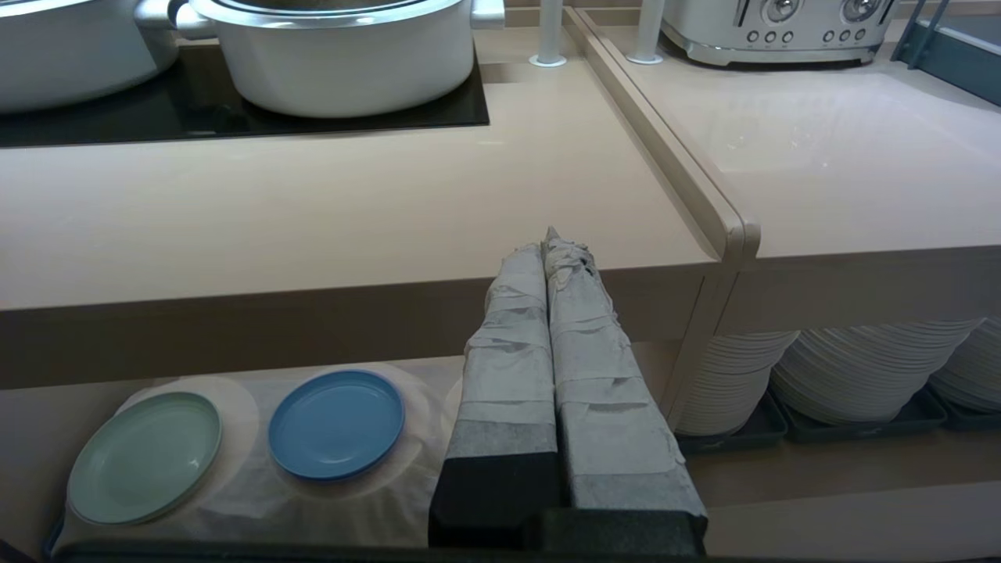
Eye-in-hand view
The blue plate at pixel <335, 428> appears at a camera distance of 73.4 cm.
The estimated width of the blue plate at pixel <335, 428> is 19.0 cm.
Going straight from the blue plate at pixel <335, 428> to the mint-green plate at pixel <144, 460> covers 26.7 cm.
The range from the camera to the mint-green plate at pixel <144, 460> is 70.3 cm.
